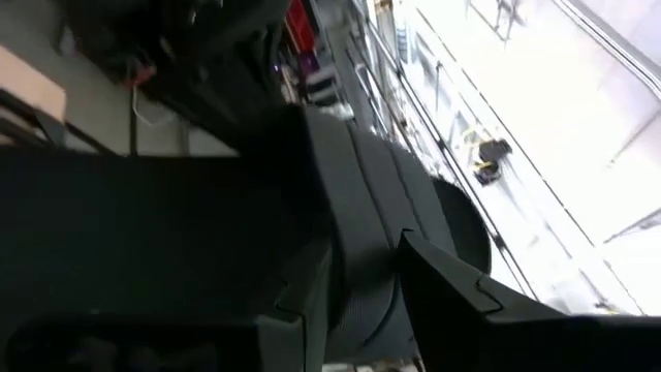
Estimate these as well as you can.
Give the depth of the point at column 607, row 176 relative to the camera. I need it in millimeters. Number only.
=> 2416
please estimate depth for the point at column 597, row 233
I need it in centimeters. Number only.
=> 270.1
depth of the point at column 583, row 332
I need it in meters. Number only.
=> 0.037
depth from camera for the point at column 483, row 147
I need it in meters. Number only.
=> 3.683
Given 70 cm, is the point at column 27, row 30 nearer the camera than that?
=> no
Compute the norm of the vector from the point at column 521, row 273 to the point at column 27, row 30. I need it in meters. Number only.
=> 4.334
